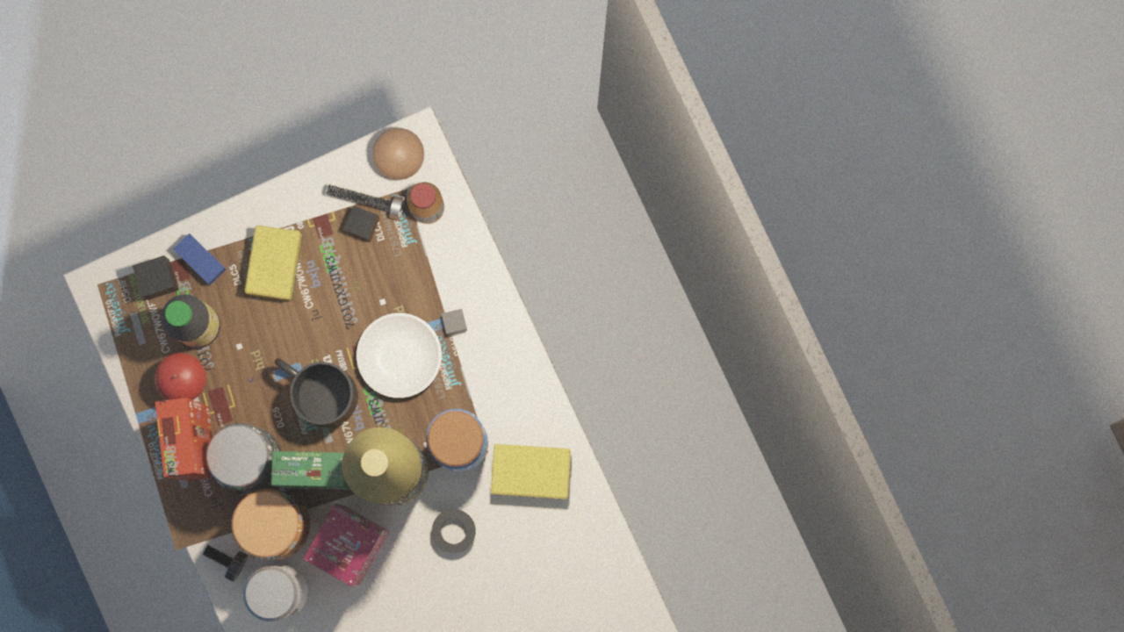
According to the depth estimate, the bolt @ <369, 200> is 291 cm from the camera.
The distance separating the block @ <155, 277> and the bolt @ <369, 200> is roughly 28 cm.
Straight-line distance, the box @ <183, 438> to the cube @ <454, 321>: 38 cm.
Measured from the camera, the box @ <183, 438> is 272 cm away.
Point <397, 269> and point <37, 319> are 87 cm apart.
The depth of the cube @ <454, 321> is 289 cm.
